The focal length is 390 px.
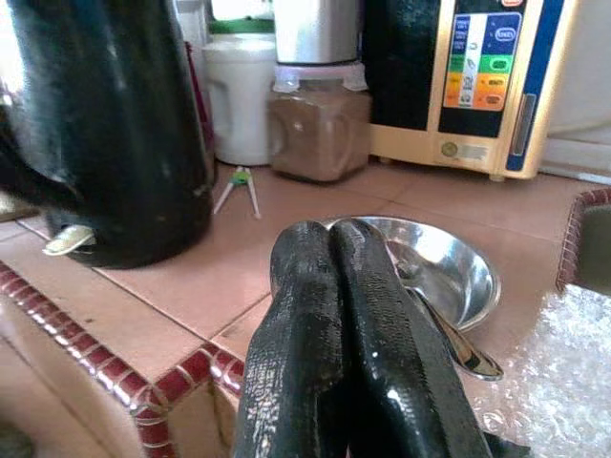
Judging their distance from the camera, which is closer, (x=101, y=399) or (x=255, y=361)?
(x=255, y=361)

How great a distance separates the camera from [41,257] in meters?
0.37

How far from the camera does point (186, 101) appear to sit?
34.6 cm

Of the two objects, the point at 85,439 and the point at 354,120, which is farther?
the point at 354,120

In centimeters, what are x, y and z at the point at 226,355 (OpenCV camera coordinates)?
(-5.5, 8.5, 25.8)

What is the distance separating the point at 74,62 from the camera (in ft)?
0.89

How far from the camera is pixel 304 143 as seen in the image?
1.592 ft

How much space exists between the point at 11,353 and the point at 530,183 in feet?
2.12

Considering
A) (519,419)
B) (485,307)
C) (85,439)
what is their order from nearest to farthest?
(519,419)
(485,307)
(85,439)

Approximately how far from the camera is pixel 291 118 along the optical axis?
1.577ft

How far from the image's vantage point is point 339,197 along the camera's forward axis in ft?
1.56

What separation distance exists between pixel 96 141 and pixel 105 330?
0.468 feet

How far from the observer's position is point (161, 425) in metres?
0.23

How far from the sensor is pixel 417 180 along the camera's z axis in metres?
0.52

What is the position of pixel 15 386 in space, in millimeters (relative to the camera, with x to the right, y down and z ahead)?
(-283, 153, 370)

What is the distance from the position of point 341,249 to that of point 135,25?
289 millimetres

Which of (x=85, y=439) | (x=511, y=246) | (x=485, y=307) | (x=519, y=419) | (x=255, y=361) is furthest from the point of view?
(x=511, y=246)

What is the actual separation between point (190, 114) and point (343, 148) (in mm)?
203

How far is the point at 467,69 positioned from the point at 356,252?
446mm

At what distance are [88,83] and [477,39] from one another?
397 millimetres

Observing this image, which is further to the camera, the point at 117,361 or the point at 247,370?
the point at 117,361

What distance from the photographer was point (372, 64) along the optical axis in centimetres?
50.9

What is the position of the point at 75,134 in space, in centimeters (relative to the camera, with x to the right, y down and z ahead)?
(-17.5, -7.1, 28.7)
